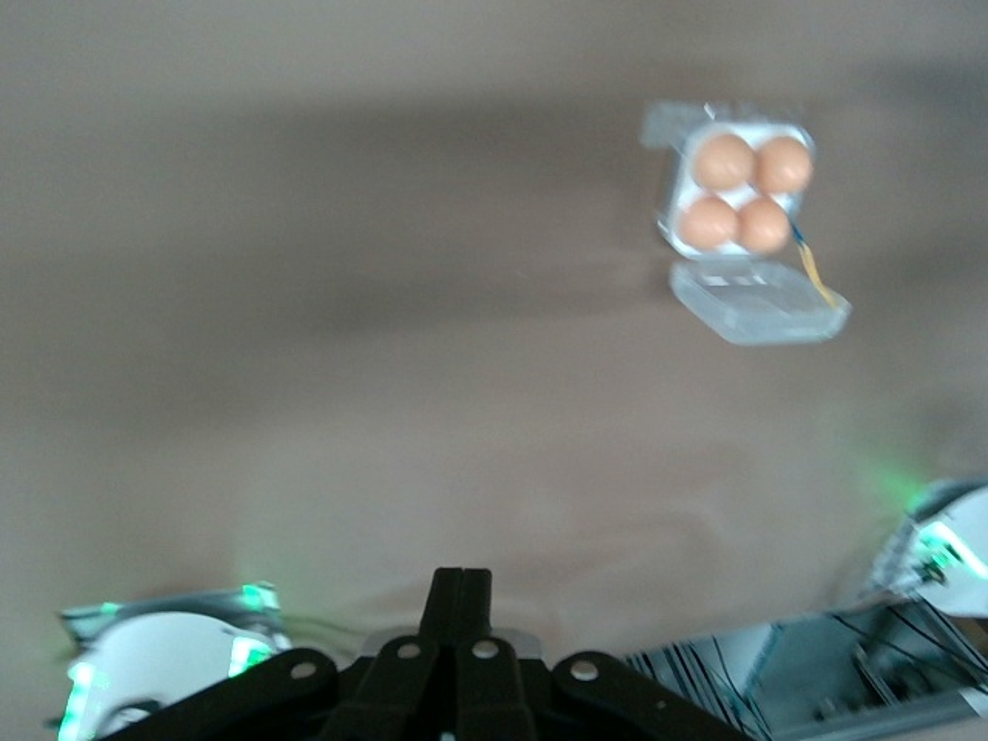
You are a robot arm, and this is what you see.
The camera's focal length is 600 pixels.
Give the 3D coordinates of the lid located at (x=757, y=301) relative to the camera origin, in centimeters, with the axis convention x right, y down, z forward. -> 19.1, -5.6, 44.0
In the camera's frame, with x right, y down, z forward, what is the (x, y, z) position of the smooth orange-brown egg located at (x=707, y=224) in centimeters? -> 15.6, -11.4, 44.7
